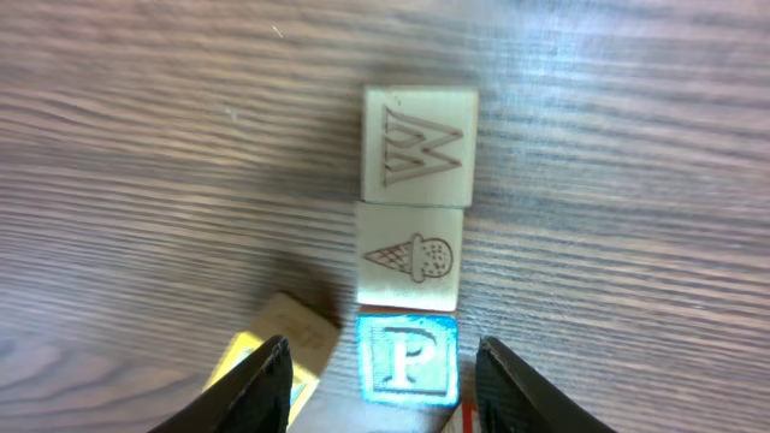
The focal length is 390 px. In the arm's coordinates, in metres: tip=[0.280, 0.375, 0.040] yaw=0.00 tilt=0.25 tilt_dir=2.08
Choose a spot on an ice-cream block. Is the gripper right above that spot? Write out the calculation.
Ice-cream block: pixel (410, 236)
Spot straight below the gripper: (389, 320)
Gap right in the image ≈ 0.006 m
Gap up in the image ≈ 0.026 m
Image right, in the arm's axes = (cos(yaw), sin(yaw)) = (cos(0.00), sin(0.00)) = (1.000, 0.000)
Image up, in the arm's axes = (-sin(yaw), cos(yaw)) = (0.000, 1.000)
Move = gap right * image right + gap up * image up = 0.006 * (1.000, 0.000) + 0.026 * (0.000, 1.000) = (0.006, 0.026) m
Target = tip + move = (0.280, 0.375) + (0.006, 0.026) = (0.286, 0.401) m
Length of the move = sqrt(0.006^2 + 0.026^2) = 0.027 m
Lined up (within 0.02 m)? 0.027 >= 0.02, so no
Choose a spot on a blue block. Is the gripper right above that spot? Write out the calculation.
Blue block: pixel (407, 342)
Spot straight below the gripper: (389, 320)
Gap right in the image ≈ 0.006 m
Gap up in the image ≈ -0.007 m
Image right, in the arm's axes = (cos(yaw), sin(yaw)) = (cos(0.00), sin(0.00)) = (1.000, 0.000)
Image up, in the arm's axes = (-sin(yaw), cos(yaw)) = (0.000, 1.000)
Move = gap right * image right + gap up * image up = 0.006 * (1.000, 0.000) + (-0.007) * (0.000, 1.000) = (0.006, -0.007) m
Target = tip + move = (0.280, 0.375) + (0.006, -0.007) = (0.286, 0.368) m
Length of the move = sqrt(0.006^2 + (-0.007)^2) = 0.009 m
Lined up (within 0.02 m)? 0.009 < 0.02, so yes
